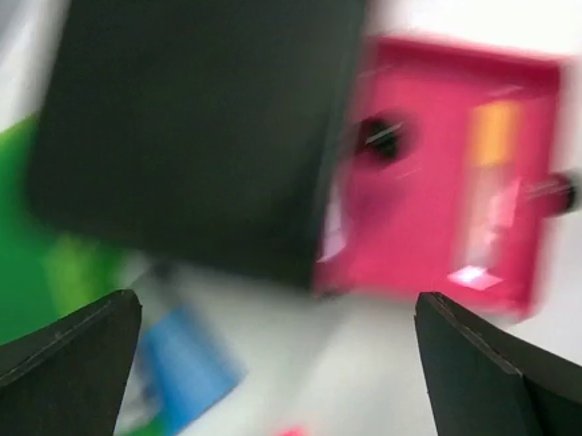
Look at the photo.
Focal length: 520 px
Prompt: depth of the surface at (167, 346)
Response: 44.0 centimetres

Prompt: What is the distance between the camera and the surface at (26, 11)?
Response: 53.4 centimetres

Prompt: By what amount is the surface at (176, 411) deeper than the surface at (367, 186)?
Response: 6.2 centimetres

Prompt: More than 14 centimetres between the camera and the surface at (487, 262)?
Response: yes

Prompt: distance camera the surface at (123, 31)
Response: 29.4 centimetres

